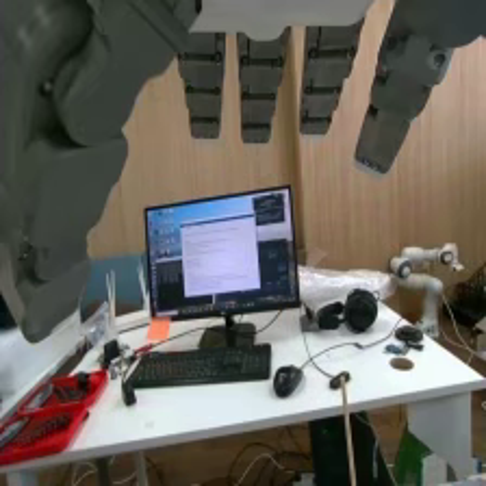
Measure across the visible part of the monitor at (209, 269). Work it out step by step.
Physical span ≈ 53.6 cm
Edge pixels: (148, 275), (295, 261)
Apparent span = √((295 − 148)² + (275 − 261)²) = 148 px
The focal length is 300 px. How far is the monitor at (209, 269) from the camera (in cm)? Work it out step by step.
Distance = focal length × physical span ÷ apparent span = 300 × 53.6 ÷ 148 = 108.6 cm
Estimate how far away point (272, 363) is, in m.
0.915
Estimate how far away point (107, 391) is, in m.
0.890
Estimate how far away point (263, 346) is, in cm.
98.1
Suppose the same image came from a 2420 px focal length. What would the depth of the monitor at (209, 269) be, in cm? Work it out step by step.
Distance = focal length × physical span ÷ apparent span = 2420 × 53.6 ÷ 148 = 876.4 cm
